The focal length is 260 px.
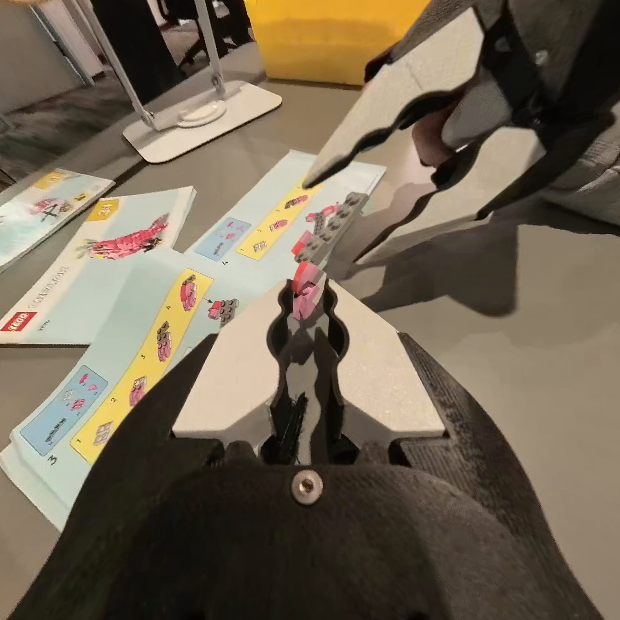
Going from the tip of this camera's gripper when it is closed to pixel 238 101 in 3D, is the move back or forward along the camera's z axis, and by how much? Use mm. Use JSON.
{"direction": "forward", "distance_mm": 267}

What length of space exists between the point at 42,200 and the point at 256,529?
480mm

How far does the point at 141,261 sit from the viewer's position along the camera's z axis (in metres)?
0.214

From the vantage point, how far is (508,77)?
5.00 inches

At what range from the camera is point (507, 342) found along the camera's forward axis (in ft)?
0.559

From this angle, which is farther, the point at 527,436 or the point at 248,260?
the point at 248,260

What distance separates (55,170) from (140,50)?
265.6cm

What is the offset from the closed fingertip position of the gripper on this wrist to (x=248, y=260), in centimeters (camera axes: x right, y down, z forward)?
(-5.6, -3.0, 8.4)

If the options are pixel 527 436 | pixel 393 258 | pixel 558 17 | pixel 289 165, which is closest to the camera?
pixel 558 17

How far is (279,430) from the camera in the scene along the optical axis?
0.159m

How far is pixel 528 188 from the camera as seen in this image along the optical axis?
130 millimetres

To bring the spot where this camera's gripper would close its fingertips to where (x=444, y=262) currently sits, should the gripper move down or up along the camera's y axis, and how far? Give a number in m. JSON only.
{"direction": "up", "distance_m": 0.023}

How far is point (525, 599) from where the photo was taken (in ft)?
0.125

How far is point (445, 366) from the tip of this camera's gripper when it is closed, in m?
0.103

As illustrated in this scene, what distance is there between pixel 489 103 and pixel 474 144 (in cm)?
3.1

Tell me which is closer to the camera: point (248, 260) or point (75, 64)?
point (248, 260)

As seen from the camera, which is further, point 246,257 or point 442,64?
point 246,257

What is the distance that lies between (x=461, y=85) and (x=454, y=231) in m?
0.124

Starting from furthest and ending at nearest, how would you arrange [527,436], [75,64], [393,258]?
[75,64], [393,258], [527,436]

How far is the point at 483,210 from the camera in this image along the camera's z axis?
13.3 centimetres

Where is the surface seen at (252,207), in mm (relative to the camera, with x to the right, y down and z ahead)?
(-61, -109, 276)

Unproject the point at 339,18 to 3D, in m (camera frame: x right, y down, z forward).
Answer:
(0.039, -0.385, 0.343)

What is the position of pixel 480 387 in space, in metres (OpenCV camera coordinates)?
(0.104, 0.047, 0.159)

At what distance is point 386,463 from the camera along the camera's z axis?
0.058 metres

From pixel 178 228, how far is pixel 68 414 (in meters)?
0.185

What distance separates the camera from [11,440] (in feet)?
0.581

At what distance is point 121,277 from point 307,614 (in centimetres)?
28.2
